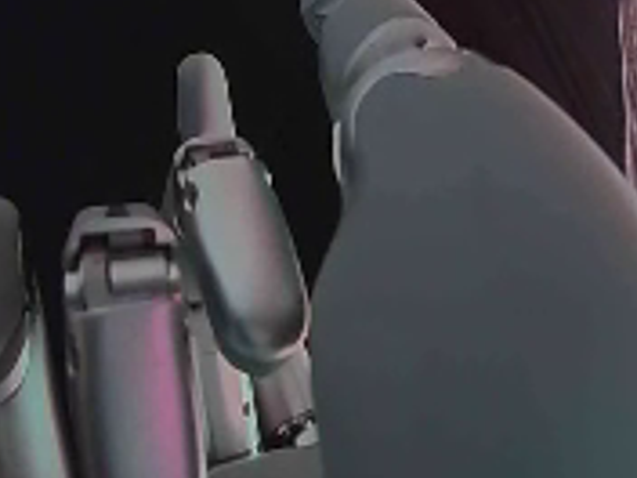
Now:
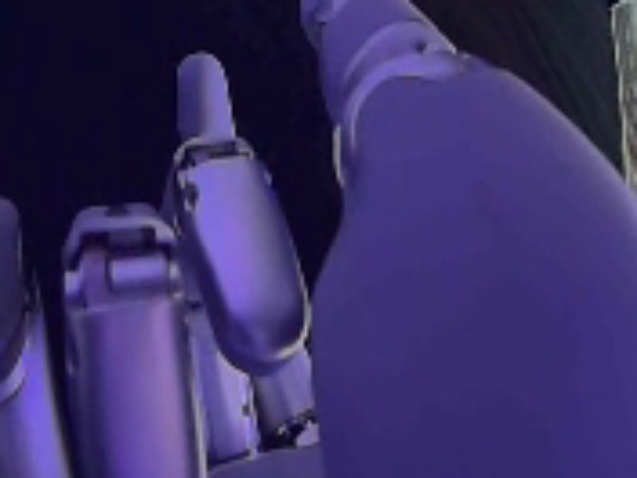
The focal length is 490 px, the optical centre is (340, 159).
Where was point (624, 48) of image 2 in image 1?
[628, 31]
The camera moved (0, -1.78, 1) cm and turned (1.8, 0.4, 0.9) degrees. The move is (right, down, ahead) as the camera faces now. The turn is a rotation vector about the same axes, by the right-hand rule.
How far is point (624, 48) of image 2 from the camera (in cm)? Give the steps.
Match in image 1: (628, 31)
Lens distortion: too large to triangulate
Estimated depth ≈ 238.1 cm
